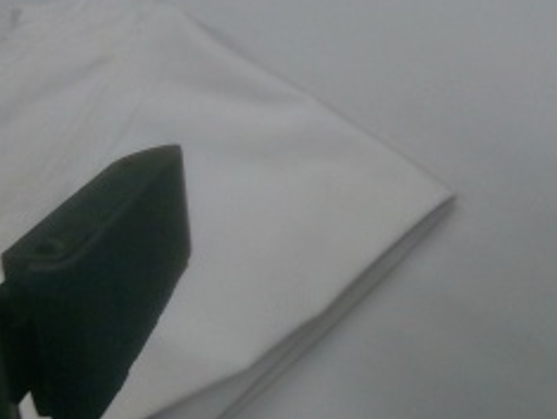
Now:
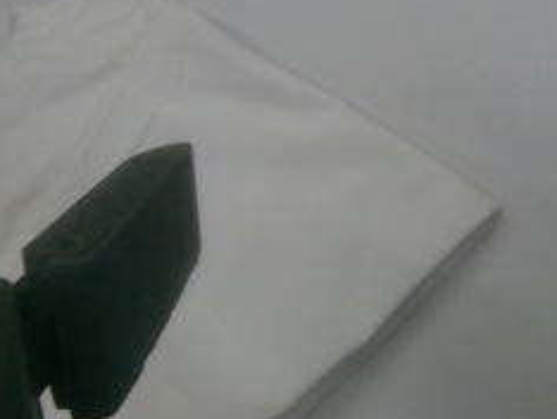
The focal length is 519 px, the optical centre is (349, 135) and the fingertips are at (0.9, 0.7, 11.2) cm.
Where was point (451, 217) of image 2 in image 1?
[409, 204]
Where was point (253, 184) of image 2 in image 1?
[231, 172]
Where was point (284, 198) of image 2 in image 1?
[259, 185]
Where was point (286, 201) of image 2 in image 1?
[261, 188]
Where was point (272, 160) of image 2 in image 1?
[250, 151]
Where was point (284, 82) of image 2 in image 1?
[263, 80]
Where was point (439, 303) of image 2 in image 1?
[394, 280]
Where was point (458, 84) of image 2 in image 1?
[424, 87]
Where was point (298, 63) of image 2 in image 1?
[277, 63]
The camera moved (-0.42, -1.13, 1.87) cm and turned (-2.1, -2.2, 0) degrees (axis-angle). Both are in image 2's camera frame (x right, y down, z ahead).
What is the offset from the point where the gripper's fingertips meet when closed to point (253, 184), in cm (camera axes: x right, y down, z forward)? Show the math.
In image 1: (231, 172)
Lens distortion: small
With the camera's turn undone = (231, 172) rotated by (2.1, 2.2, 0) degrees = (252, 153)
Shift in y = 153 - 184 = -31 px
Pixels from centre = 153 - 135 = 18 px
Depth = (focal length × move down - pixels from centre × move ahead) / shift = (519 × (-1.13) - 18 × 1.87) / (-31) = (-586.47 - 33.66) / (-31) = -620.13 / (-31) = 20.0 cm
Right of the camera = (x - centre x) × depth / focal length = (253 - 349) × 20.0 / 519 = -3.7 cm
Down from the camera = (y - centre y) × depth / focal length = (184 - 135) × 20.0 / 519 = 1.9 cm
From the fingertips = (right, down, depth) - fingertips = (-3.7, 1.9, 20.0) - (0.9, 0.7, 11.2) = (-4.6, 1.2, 8.8) cm
Between the fingers? no
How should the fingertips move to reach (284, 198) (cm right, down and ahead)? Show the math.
In image 1: (259, 185)
Lens distortion: small
With the camera's turn undone = (259, 185) rotated by (2.1, 2.2, 0) degrees = (280, 166)
Shift in y = 166 - 198 = -32 px
Pixels from centre = 166 - 135 = 31 px
Depth = (focal length × move down - pixels from centre × move ahead) / shift = (519 × (-1.13) - 31 × 1.87) / (-32) = (-586.47 - 57.97) / (-32) = -644.44 / (-32) = 20.1 cm
Right of the camera = (x - centre x) × depth / focal length = (284 - 349) × 20.1 / 519 = -2.5 cm
Down from the camera = (y - centre y) × depth / focal length = (198 - 135) × 20.1 / 519 = 2.4 cm
From the fingertips = (right, down, depth) - fingertips = (-2.5, 2.4, 20.1) - (0.9, 0.7, 11.2) = (-3.4, 1.7, 8.9) cm
Between the fingers? no
